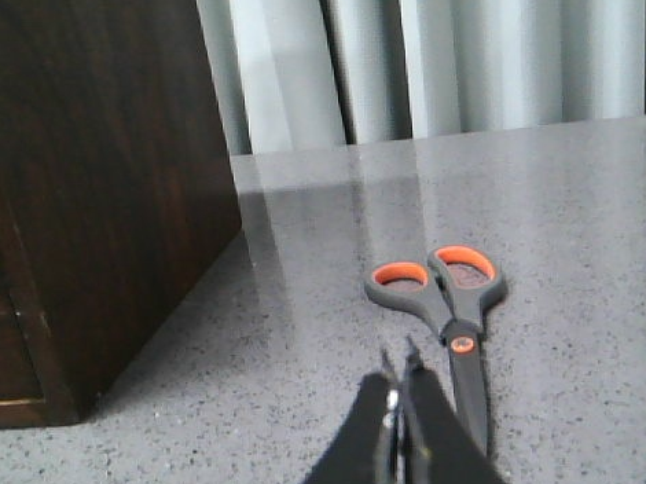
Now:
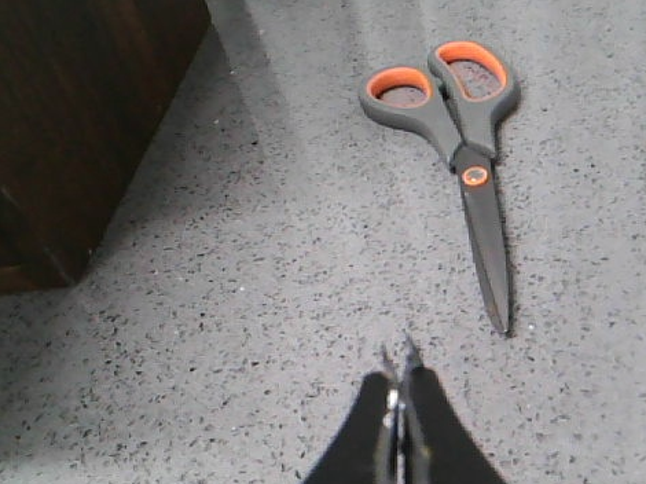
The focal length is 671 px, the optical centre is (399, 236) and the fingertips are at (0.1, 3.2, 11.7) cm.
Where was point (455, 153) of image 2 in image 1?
[445, 327]
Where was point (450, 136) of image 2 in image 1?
[442, 313]
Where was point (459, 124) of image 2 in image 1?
[451, 305]
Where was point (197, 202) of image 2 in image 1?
[205, 360]
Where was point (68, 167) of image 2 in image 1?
[99, 312]
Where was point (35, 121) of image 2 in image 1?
[82, 267]
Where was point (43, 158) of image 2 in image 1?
[80, 300]
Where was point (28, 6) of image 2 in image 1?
[99, 176]
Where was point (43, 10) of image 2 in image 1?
[110, 182]
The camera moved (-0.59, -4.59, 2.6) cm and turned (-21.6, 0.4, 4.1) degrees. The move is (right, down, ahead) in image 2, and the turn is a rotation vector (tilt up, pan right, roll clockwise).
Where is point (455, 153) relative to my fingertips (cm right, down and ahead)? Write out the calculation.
In image 1: (445, 327)
Lens distortion: small
Without the rotation = (445, 327) rotated by (21.6, -0.4, -4.1) degrees = (438, 67)
Disparity in y = 67 - 153 = -86 px
Pixels from centre = 67 - 236 = -169 px
Depth = (focal length * move down - pixels from centre * move ahead) / disparity = (671 * (-4.59) - (-169) * 2.6) / (-86) = (-3079.89 - (-439.4)) / (-86) = -2640.49 / (-86) = 30.7 cm
Right of the camera = (x - centre x) * depth / focal length = (455 - 399) * 30.7 / 671 = 2.6 cm
Down from the camera = (y - centre y) * depth / focal length = (153 - 236) * 30.7 / 671 = -3.8 cm
From the fingertips = (right, down, depth) - fingertips = (2.6, -3.8, 30.7) - (0.1, 3.2, 11.7) = (2.5, -7.0, 19.0) cm
Is that point where the fingertips would close? no
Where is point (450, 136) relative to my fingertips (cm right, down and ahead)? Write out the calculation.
In image 1: (442, 313)
Lens distortion: small
Without the rotation = (442, 313) rotated by (21.6, -0.4, -4.1) degrees = (435, 52)
Disparity in y = 52 - 136 = -84 px
Pixels from centre = 52 - 236 = -184 px
Depth = (focal length * move down - pixels from centre * move ahead) / disparity = (671 * (-4.59) - (-184) * 2.6) / (-84) = (-3079.89 - (-478.4)) / (-84) = -2601.49 / (-84) = 31.0 cm
Right of the camera = (x - centre x) * depth / focal length = (450 - 399) * 31.0 / 671 = 2.4 cm
Down from the camera = (y - centre y) * depth / focal length = (136 - 236) * 31.0 / 671 = -4.6 cm
From the fingertips = (right, down, depth) - fingertips = (2.4, -4.6, 31.0) - (0.1, 3.2, 11.7) = (2.3, -7.8, 19.3) cm
Is that point where the fingertips would close? no
